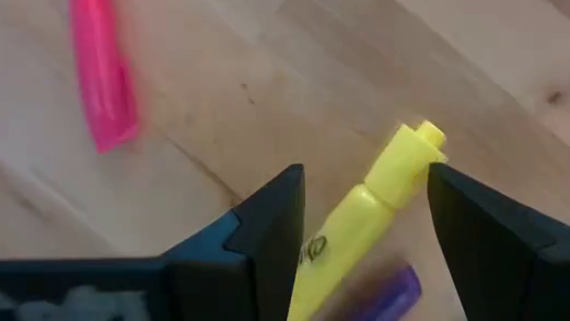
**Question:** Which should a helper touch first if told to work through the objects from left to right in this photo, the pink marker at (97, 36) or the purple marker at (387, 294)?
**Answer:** the pink marker

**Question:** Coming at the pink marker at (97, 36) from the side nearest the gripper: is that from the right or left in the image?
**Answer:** right

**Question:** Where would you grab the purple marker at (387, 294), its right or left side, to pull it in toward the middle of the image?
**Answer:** left

